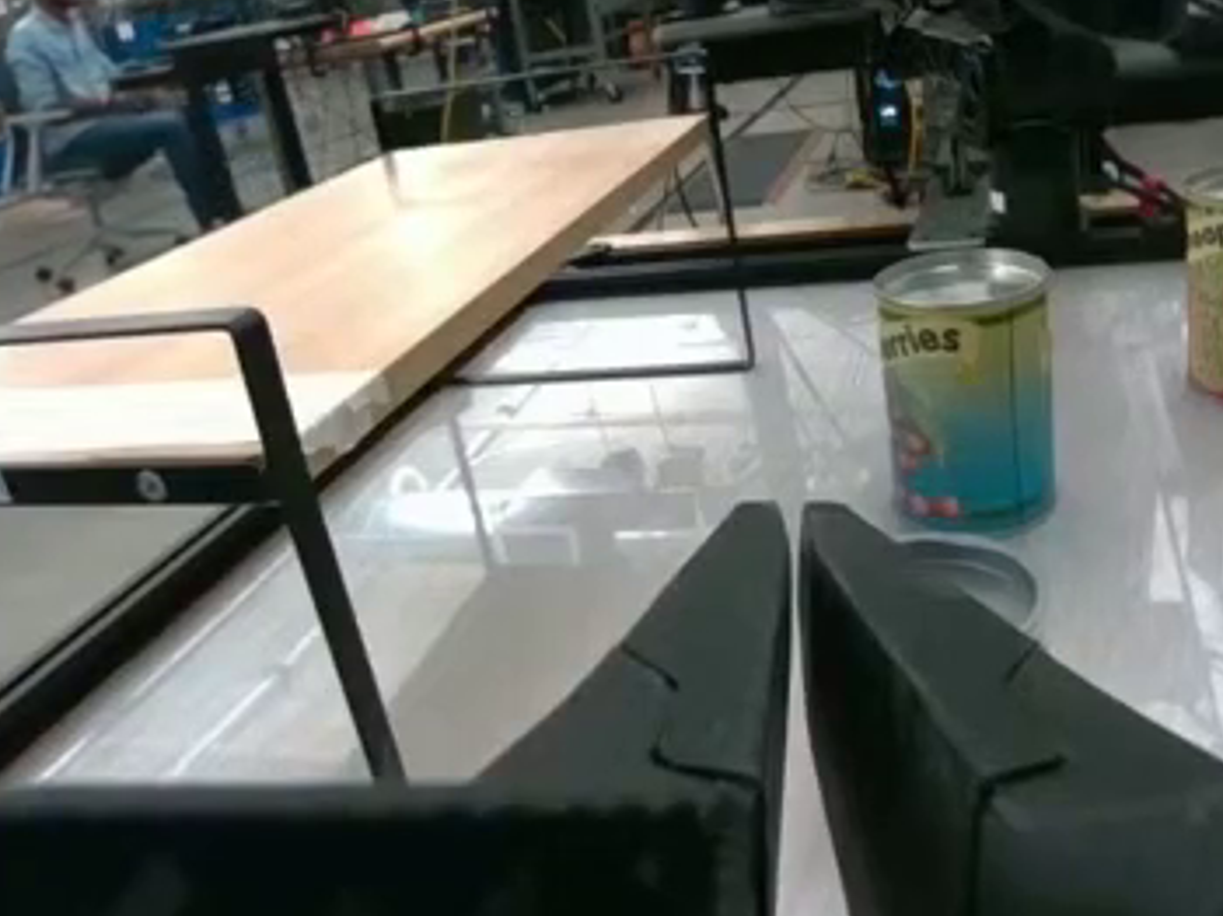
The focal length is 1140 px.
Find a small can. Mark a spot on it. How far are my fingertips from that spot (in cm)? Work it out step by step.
Where the fingertips would meet: at (793, 552), depth ≈ 11.0 cm
Small can: at (962, 295), depth ≈ 41.8 cm
Forward = object depth − fingertip depth = 41.8 − 11.0 = 30.8 cm
Right of the fingertips ≈ 9.1 cm
Down from the fingertips ≈ -4.1 cm
Distance = √(forward² + right² + down²) = √(30.8² + 9.1² + (-4.1)²) = 32.4 cm
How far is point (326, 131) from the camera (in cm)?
478.2
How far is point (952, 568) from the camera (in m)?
0.33
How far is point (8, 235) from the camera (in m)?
5.00
